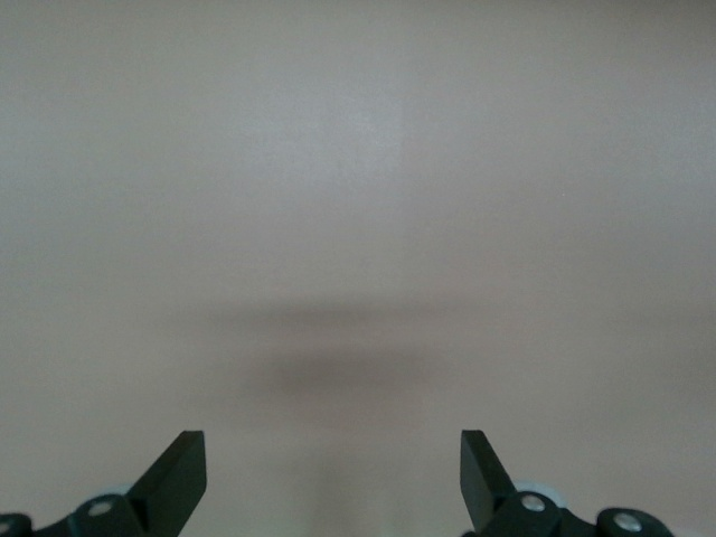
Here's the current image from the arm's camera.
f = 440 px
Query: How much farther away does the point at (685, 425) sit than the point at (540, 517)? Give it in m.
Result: The point at (685, 425) is 0.549 metres farther back.
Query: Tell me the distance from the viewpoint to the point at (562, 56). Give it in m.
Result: Its depth is about 0.561 metres.
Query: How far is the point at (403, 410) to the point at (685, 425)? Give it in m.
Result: Somewhere around 0.429 metres.
